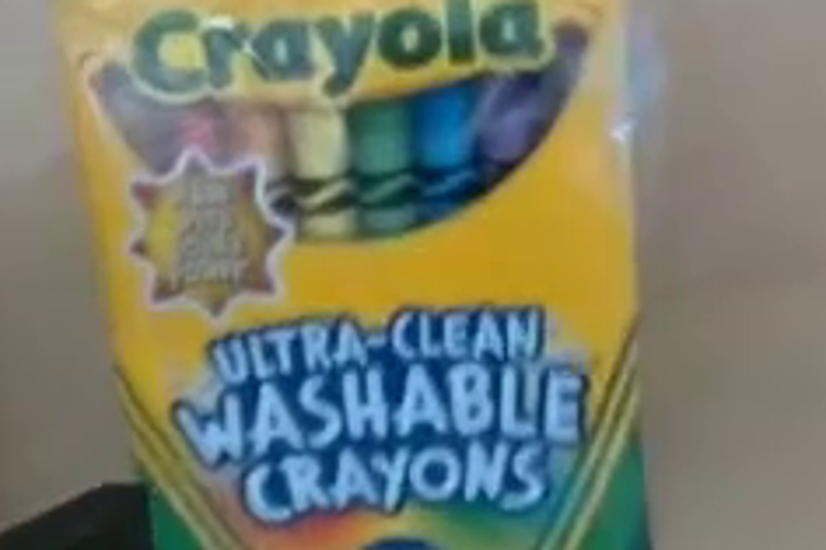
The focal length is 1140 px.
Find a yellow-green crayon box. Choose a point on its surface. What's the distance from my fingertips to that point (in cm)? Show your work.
Where the fingertips would meet: at (553, 543), depth ≈ 11.0 cm
Yellow-green crayon box: at (362, 278), depth ≈ 14.2 cm
Ahead = object depth - fingertip depth = 14.2 - 11.0 = 3.2 cm
Right of the fingertips ≈ -2.1 cm
Down from the fingertips ≈ -2.7 cm
Straight-line distance = sqrt(ahead^2 + right^2 + down^2) = sqrt(3.2^2 + (-2.1)^2 + (-2.7)^2) = 4.7 cm
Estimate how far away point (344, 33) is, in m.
0.136
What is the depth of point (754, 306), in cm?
17.7
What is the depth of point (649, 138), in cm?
17.0
